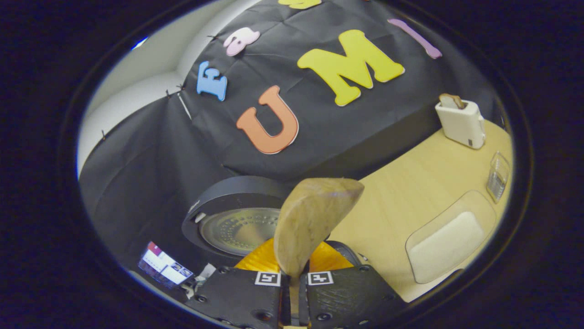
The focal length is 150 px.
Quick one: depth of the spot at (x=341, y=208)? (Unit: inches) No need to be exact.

About 3 inches from the camera.

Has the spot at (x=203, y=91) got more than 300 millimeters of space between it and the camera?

Yes.

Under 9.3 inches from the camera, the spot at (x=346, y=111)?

No.

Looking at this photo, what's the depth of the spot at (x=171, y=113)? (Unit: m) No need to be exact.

That's 0.72 meters.

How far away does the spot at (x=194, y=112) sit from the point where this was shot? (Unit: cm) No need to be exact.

I'd say 80 centimeters.

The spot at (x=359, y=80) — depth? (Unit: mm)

Looks like 431 millimeters.

